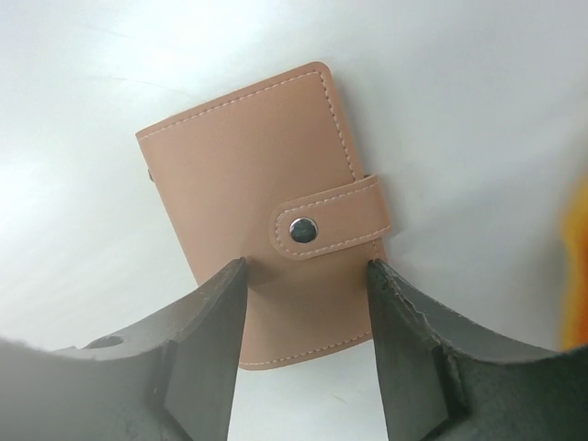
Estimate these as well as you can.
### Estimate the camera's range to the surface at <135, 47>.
15.6cm

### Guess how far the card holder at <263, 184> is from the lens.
14.5cm

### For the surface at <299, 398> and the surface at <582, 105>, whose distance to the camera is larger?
the surface at <299, 398>

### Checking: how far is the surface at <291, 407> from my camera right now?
18.7cm

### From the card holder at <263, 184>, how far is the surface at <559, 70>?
11.1cm

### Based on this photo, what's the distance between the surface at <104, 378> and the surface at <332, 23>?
13.5cm

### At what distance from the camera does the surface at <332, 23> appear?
14.2cm

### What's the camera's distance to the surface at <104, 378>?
4.7cm

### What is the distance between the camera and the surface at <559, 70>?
13.3cm

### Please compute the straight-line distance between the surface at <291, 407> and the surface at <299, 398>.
0.7cm

